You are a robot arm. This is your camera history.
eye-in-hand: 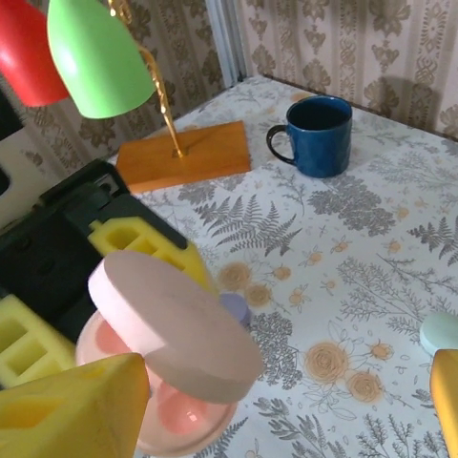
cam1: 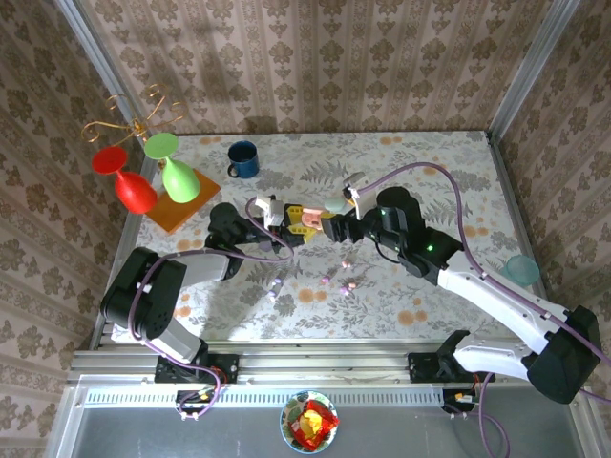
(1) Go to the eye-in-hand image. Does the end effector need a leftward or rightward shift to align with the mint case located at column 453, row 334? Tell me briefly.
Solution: Right!
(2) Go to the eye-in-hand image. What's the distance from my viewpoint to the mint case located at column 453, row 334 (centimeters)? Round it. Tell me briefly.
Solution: Depth: 34 centimetres.
